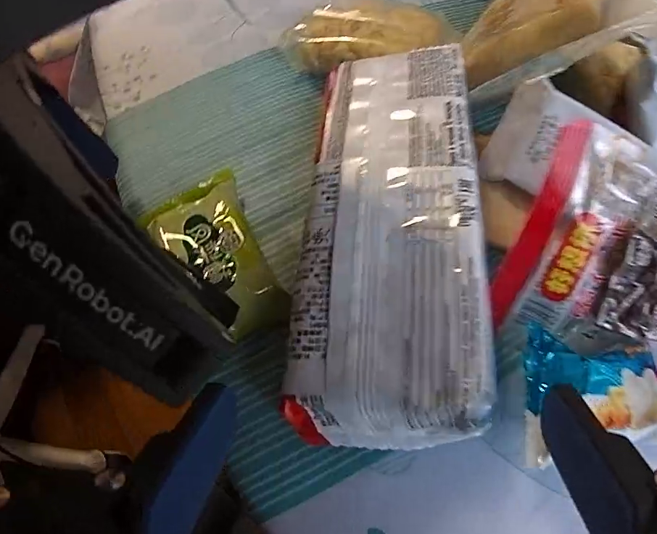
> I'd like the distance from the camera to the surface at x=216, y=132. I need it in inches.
8.9 inches.
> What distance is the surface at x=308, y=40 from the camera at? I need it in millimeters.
224 millimeters.
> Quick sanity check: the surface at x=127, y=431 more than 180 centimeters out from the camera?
No.
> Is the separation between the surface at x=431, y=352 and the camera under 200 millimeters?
Yes.
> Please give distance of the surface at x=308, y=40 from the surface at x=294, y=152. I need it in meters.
0.069 meters.
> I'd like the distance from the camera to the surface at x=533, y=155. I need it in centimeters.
16.3 centimeters.
